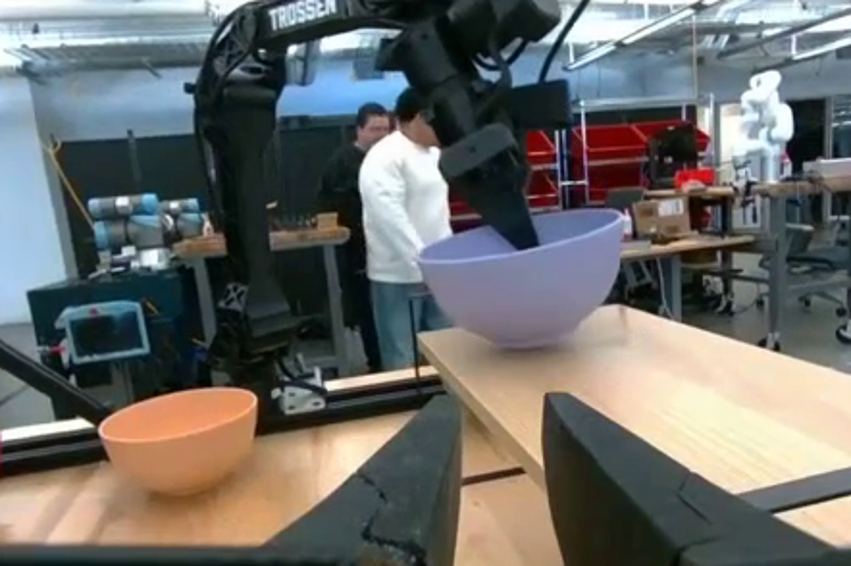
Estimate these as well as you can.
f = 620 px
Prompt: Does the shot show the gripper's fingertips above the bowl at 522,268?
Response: No

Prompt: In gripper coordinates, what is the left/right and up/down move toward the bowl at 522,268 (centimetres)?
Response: Right: 4.1 cm, down: 5.2 cm

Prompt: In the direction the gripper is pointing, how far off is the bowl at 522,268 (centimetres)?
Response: 27.0 cm

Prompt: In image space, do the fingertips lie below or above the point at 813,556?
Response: Above

